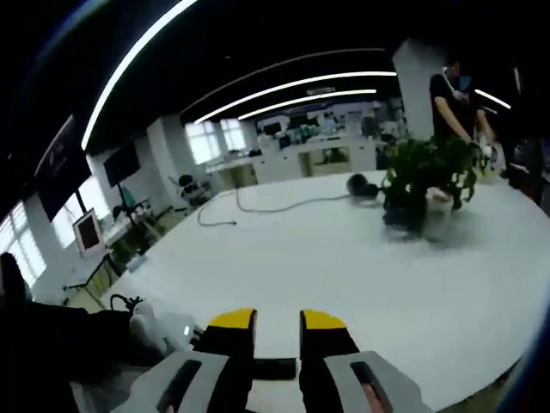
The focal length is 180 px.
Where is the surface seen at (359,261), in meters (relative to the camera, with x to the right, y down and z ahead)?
(0.207, 0.094, 0.411)

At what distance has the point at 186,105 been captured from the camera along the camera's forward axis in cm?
317.6

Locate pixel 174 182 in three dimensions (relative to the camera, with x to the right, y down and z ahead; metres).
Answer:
(-2.125, -0.846, 3.357)

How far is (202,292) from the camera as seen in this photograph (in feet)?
1.45

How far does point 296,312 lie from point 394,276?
22.9cm

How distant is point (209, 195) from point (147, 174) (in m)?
1.99

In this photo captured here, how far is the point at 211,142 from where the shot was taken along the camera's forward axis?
431.6cm

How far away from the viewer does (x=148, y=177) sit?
133.82 inches

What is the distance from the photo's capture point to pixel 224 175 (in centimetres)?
316.8

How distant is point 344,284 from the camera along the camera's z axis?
0.36m

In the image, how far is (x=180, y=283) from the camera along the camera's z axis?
0.50 meters

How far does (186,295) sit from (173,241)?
45.4 centimetres

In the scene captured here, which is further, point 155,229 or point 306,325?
point 155,229

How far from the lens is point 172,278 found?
53.1cm

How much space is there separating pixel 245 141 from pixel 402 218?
511.9 centimetres

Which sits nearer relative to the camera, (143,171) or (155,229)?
(155,229)

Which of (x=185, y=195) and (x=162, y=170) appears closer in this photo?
(x=185, y=195)
